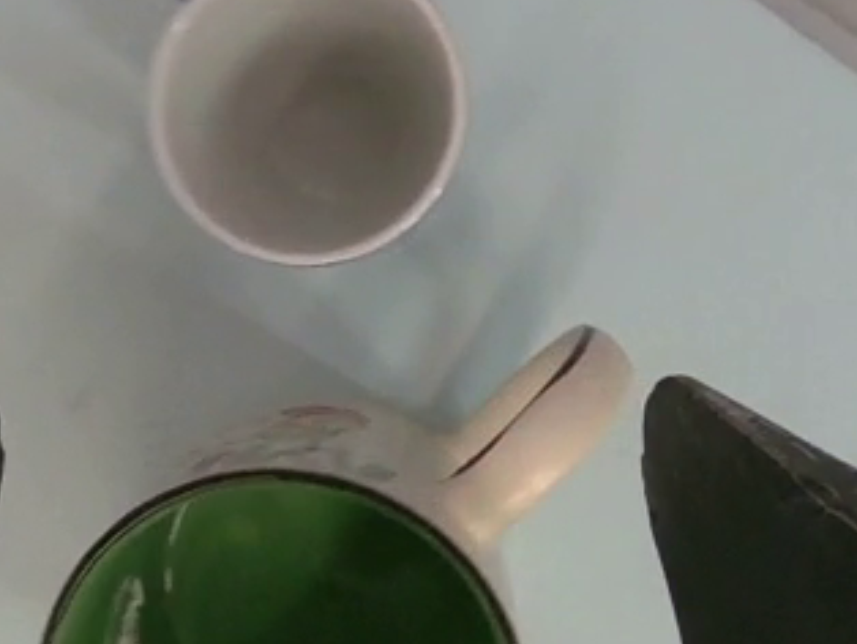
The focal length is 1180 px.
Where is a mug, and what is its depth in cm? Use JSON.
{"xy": [315, 99], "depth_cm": 32.9}
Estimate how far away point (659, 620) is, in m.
0.336
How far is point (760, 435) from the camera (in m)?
0.117
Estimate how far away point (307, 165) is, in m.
0.331
